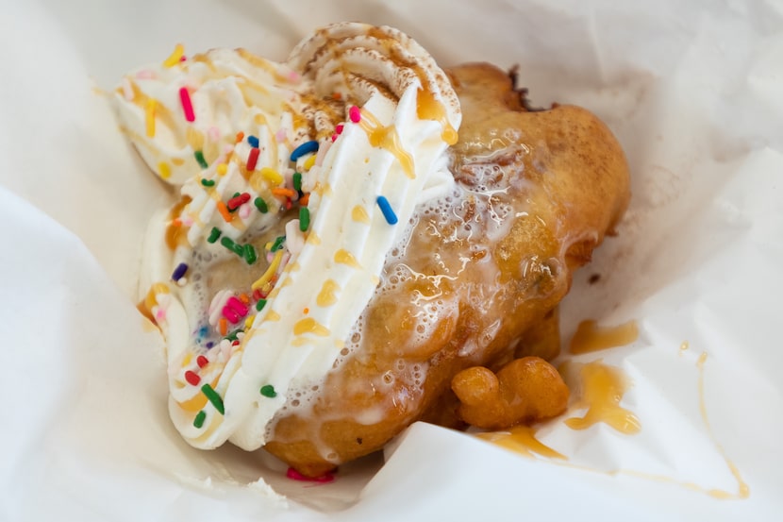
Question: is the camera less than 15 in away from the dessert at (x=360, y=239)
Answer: yes

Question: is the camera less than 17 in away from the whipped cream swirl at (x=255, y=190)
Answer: yes

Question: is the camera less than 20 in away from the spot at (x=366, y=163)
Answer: yes

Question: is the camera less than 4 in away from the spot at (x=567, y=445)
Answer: no

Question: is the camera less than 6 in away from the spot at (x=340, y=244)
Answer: no

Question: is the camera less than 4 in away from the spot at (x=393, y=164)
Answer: no

